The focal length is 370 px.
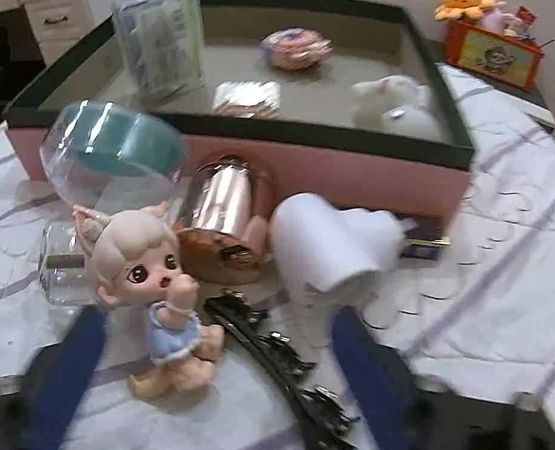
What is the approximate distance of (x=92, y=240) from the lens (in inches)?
5.01

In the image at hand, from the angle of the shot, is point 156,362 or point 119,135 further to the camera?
point 119,135

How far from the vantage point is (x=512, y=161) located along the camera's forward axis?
245 mm

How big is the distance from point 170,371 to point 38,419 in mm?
74

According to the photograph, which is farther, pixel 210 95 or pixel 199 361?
pixel 210 95

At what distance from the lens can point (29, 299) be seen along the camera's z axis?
0.523ft

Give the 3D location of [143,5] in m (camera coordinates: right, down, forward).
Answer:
(-0.086, -0.151, 0.209)

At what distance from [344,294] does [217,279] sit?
6.2cm

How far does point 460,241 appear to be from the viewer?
19.8 centimetres

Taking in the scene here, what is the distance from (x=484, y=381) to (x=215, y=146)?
0.176 metres

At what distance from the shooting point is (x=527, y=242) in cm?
19.7

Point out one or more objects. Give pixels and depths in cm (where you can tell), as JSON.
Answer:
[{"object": "clear packet box", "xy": [164, 45]}, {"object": "rose-gold can", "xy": [224, 219], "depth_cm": 15.8}, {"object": "black toothed hair clip", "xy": [284, 369], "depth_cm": 14.3}, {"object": "small glass jar", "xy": [62, 267]}, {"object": "teal lid", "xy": [116, 153], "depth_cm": 14.7}, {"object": "small doll", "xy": [164, 303], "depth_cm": 12.9}]

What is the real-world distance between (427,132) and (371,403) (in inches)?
5.94

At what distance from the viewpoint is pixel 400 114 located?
188 mm

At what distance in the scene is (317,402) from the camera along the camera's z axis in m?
0.135

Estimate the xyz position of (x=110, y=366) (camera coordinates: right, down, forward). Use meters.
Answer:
(-0.072, 0.064, 0.143)

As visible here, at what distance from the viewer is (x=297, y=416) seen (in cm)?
13.5

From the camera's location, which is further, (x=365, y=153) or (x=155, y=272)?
(x=365, y=153)
